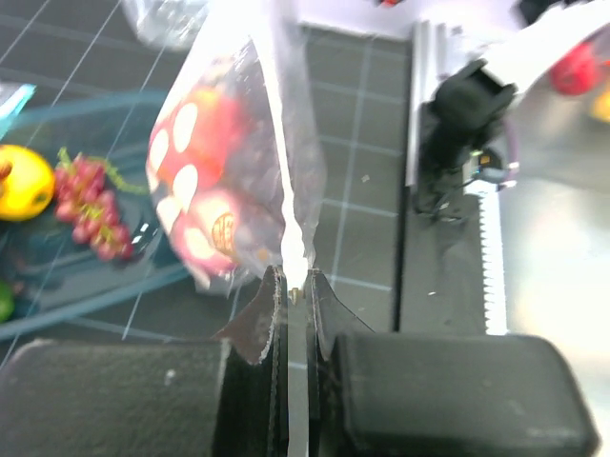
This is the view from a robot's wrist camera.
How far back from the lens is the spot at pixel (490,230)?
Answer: Roughly 505 mm
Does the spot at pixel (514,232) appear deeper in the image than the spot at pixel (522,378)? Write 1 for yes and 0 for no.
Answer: 1
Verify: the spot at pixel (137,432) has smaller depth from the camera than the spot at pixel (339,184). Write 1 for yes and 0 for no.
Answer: 1
